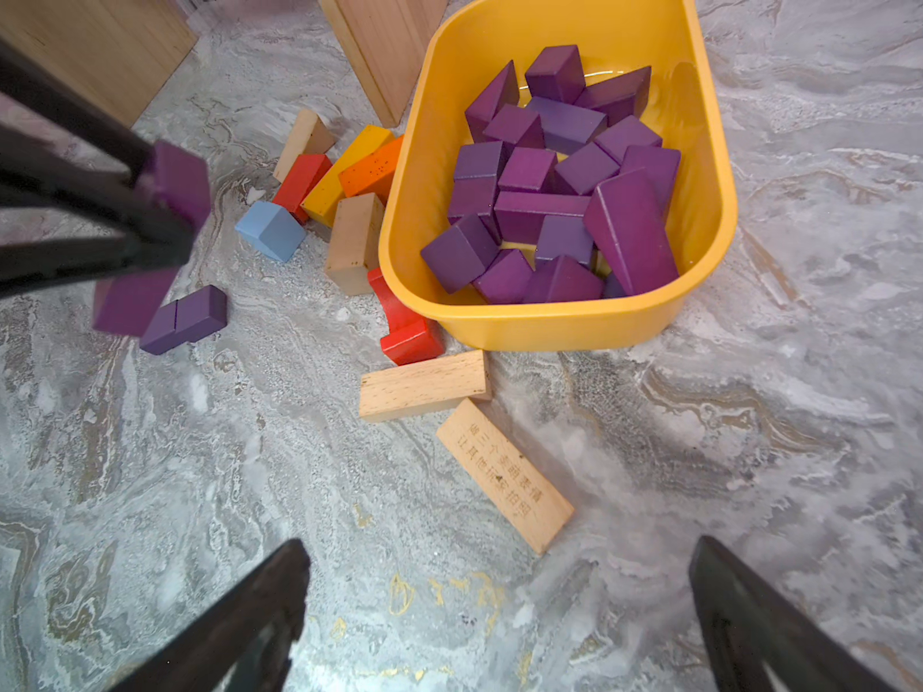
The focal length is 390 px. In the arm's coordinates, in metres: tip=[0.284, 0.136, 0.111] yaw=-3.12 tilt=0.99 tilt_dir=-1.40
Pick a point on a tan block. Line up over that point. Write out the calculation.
Tan block: at (352, 253)
Going straight down, the gripper lands at: (542, 567)
Gap right in the picture ≈ -0.110 m
Gap up in the picture ≈ 0.165 m
Picture right, in the arm's axes = (cos(yaw), sin(yaw)) = (cos(-3.12), sin(-3.12)) = (-1.000, -0.022)
Picture up, in the arm's axes = (-sin(yaw), cos(yaw)) = (0.022, -1.000)
Move = gap right * picture right + gap up * picture up = -0.110 * (-1.000, -0.022) + 0.165 * (0.022, -1.000) = (0.114, -0.163) m
New position = tip + move = (0.284, 0.136) + (0.114, -0.163) = (0.398, -0.027) m
Length of the move = sqrt(0.114^2 + (-0.163)^2) = 0.199 m
Lined up before moving (within 0.02 m)? 0.199 >= 0.02, so no
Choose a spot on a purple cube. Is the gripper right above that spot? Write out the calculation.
Purple cube: at (460, 253)
Going straight down, the gripper lands at: (542, 567)
Gap right in the picture ≈ -0.033 m
Gap up in the picture ≈ 0.144 m
Picture right, in the arm's axes = (cos(yaw), sin(yaw)) = (cos(-3.12), sin(-3.12)) = (-1.000, -0.022)
Picture up, in the arm's axes = (-sin(yaw), cos(yaw)) = (0.022, -1.000)
Move = gap right * picture right + gap up * picture up = -0.033 * (-1.000, -0.022) + 0.144 * (0.022, -1.000) = (0.036, -0.143) m
New position = tip + move = (0.284, 0.136) + (0.036, -0.143) = (0.320, -0.007) m
Length of the move = sqrt(0.036^2 + (-0.143)^2) = 0.147 m
Lined up (within 0.02 m)? 0.147 >= 0.02, so no
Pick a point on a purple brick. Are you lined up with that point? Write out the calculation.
Purple brick: at (625, 224)
Going straight down, the gripper lands at: (542, 567)
Gap right in the picture ≈ 0.054 m
Gap up in the picture ≈ 0.138 m
Picture right, in the arm's axes = (cos(yaw), sin(yaw)) = (cos(-3.12), sin(-3.12)) = (-1.000, -0.022)
Picture up, in the arm's axes = (-sin(yaw), cos(yaw)) = (0.022, -1.000)
Move = gap right * picture right + gap up * picture up = 0.054 * (-1.000, -0.022) + 0.138 * (0.022, -1.000) = (-0.051, -0.139) m
New position = tip + move = (0.284, 0.136) + (-0.051, -0.139) = (0.233, -0.003) m
Length of the move = sqrt((-0.051)^2 + (-0.139)^2) = 0.148 m
Lined up (within 0.02 m)? 0.148 >= 0.02, so no
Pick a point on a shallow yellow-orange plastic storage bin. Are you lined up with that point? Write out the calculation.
Shallow yellow-orange plastic storage bin: at (629, 34)
Going straight down, the gripper lands at: (542, 567)
Gap right in the picture ≈ 0.083 m
Gap up in the picture ≈ 0.305 m
Picture right, in the arm's axes = (cos(yaw), sin(yaw)) = (cos(-3.12), sin(-3.12)) = (-1.000, -0.022)
Picture up, in the arm's axes = (-sin(yaw), cos(yaw)) = (0.022, -1.000)
Move = gap right * picture right + gap up * picture up = 0.083 * (-1.000, -0.022) + 0.305 * (0.022, -1.000) = (-0.076, -0.307) m
New position = tip + move = (0.284, 0.136) + (-0.076, -0.307) = (0.208, -0.171) m
Length of the move = sqrt((-0.076)^2 + (-0.307)^2) = 0.316 m
Lined up (within 0.02 m)? 0.316 >= 0.02, so no
